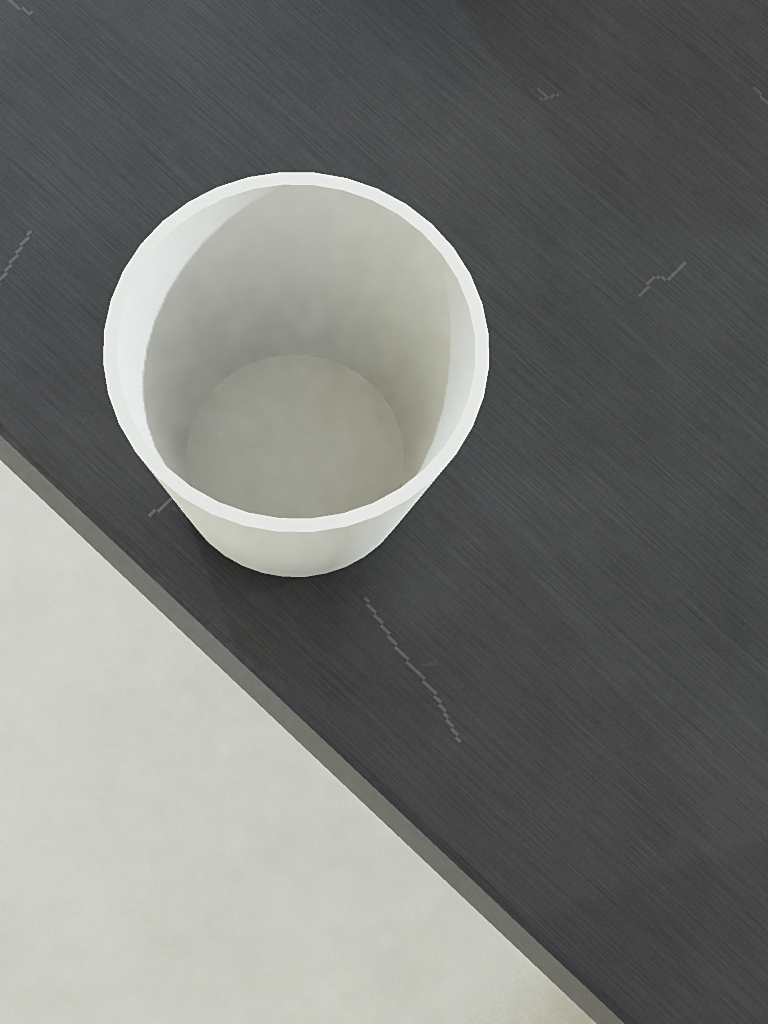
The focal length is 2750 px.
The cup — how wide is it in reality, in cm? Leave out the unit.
8.3

